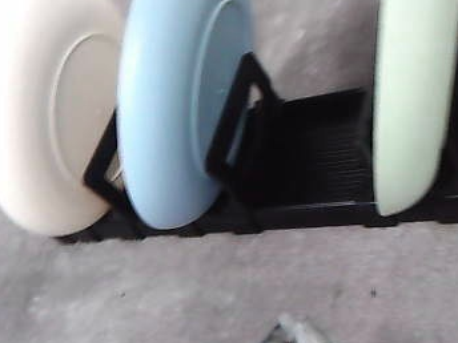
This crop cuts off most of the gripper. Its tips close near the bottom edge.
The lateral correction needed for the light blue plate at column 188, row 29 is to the left.
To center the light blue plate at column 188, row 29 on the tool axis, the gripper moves 6 centimeters to the left and 5 centimeters up.
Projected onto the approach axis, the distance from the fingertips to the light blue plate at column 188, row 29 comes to 23 centimeters.
